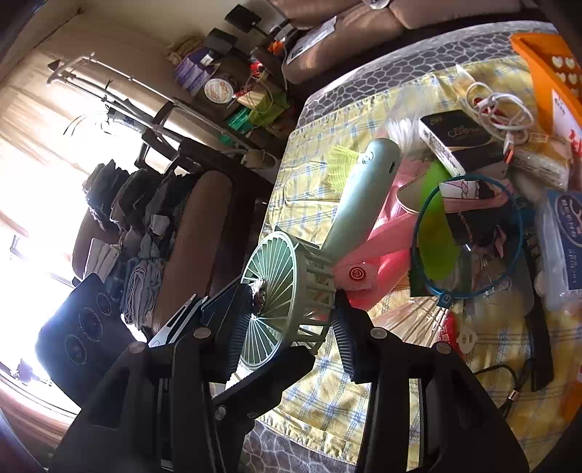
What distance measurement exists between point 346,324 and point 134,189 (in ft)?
3.39

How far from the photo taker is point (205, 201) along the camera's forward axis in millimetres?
801

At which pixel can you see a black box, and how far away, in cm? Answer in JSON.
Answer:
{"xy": [458, 138], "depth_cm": 12.2}

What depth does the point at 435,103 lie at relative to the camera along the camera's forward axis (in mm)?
214

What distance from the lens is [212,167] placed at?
845 millimetres

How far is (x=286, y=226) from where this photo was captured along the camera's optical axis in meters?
0.35

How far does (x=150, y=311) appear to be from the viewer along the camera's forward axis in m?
0.67

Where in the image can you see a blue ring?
[469,236]

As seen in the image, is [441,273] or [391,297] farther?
[391,297]

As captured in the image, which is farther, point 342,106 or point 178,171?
point 178,171

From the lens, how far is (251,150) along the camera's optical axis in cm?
118.4

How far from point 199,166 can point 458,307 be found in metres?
0.95

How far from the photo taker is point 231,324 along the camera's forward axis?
0.274 feet

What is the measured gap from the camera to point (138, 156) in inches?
42.57

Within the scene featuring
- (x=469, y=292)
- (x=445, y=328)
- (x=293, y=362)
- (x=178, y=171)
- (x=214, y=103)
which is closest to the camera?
(x=293, y=362)

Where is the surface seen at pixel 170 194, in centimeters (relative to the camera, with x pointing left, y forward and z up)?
(48.6, 82.2, 16.5)

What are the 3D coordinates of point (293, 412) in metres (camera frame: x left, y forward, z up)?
(-0.005, 0.195, -0.199)

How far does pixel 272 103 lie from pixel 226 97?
0.56 metres

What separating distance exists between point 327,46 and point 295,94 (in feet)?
1.22
